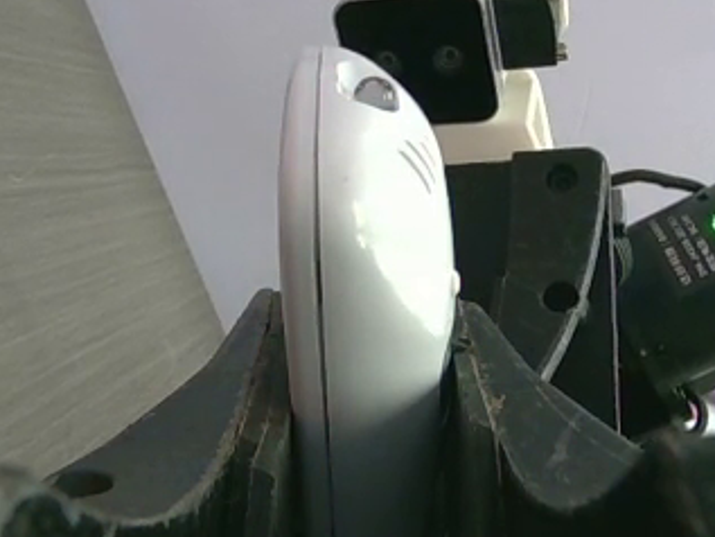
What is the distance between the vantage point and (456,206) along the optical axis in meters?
0.232

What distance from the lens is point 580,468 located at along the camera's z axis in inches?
3.09

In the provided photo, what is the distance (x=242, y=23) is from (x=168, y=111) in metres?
0.102

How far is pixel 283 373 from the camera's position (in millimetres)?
111

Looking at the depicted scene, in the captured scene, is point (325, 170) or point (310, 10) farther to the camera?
point (310, 10)

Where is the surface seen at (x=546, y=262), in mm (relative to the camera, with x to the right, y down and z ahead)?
(43, -1, 198)

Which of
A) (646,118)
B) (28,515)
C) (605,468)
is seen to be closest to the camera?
(28,515)

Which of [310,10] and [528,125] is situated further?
[310,10]

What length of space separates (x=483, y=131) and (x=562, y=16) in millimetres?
39

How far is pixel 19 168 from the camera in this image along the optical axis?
1.752ft

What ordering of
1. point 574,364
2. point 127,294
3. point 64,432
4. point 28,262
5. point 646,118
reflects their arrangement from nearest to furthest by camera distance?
point 574,364 → point 64,432 → point 28,262 → point 127,294 → point 646,118

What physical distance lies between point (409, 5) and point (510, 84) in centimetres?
4.0

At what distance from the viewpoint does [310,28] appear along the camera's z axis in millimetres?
761

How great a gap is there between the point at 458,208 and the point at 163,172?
1.955 feet

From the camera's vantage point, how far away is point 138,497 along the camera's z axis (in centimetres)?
7.2

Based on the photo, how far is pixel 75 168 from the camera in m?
0.610

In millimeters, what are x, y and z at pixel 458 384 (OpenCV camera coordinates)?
(12, 14, 107)

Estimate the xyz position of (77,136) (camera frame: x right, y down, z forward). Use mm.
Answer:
(-199, -94, 634)

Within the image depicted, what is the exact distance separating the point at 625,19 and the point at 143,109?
0.427 metres

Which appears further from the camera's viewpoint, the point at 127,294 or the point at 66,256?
the point at 127,294

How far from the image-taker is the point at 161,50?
2.551 ft

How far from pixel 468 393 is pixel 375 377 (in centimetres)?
1.3

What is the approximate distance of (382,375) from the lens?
9.5 cm
